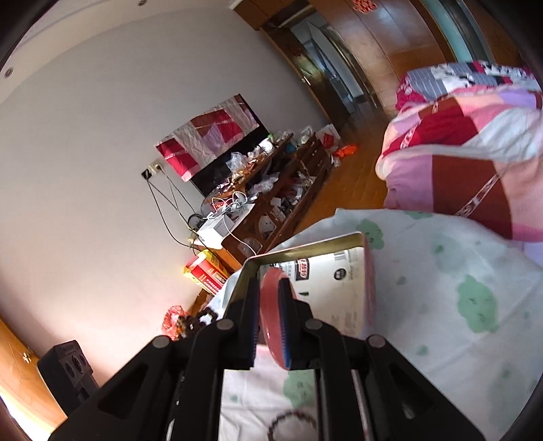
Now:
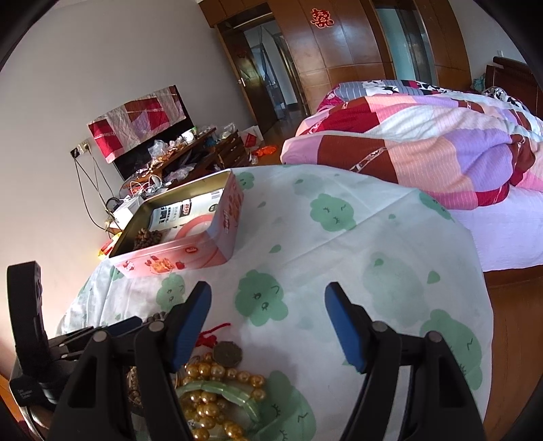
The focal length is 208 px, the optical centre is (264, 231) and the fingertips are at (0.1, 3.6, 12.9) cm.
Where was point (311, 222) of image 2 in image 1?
[457, 316]
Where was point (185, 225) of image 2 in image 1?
[307, 294]
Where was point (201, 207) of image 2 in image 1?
[323, 271]
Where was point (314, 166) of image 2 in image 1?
[448, 221]
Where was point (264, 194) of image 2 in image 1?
[399, 261]
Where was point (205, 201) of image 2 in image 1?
[327, 263]
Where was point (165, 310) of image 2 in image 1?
[298, 408]
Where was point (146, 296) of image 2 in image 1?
[269, 384]
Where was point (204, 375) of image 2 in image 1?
out of view
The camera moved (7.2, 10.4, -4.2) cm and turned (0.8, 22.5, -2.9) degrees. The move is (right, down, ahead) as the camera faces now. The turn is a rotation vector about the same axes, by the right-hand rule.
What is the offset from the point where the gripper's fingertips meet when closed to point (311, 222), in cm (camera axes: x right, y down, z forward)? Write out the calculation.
In image 1: (457, 316)
Lens distortion: too large to triangulate
Depth by eye ≈ 22.4 cm
Right of the camera = (x − centre x) × depth / focal length = (311 − 264) × 22.4 / 208 = 5.1 cm
Down from the camera = (y − centre y) × depth / focal length = (222 − 231) × 22.4 / 208 = -1.0 cm
From the fingertips = (right, down, depth) − fingertips = (5.1, -1.0, 22.4) − (0.1, 3.6, 12.9) = (5.0, -4.6, 9.5) cm
Would the fingertips close on that exact spot? no
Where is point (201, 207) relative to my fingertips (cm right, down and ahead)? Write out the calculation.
In image 1: (323, 271)
Lens distortion: small
Corrected for the turn = (323, 271) rotated by (-0.8, -22.5, 2.9) degrees = (238, 274)
Disparity in y = 274 − 207 = 67 px
Pixels from centre = 274 − 231 = 43 px
Depth = (focal length × move down − pixels from centre × move ahead) / disparity = (208 × 10.4 − 43 × (-4.2)) / 67 = (2163.2 − (-180.6)) / 67 = 2343.8 / 67 = 35.0 cm
Right of the camera ≈ -11.0 cm
Down from the camera ≈ -4.2 cm
From the fingertips = (right, down, depth) − fingertips = (-11.0, -4.2, 35.0) − (0.1, 3.6, 12.9) = (-11.1, -7.8, 22.1) cm
Would the fingertips close on that exact spot? no
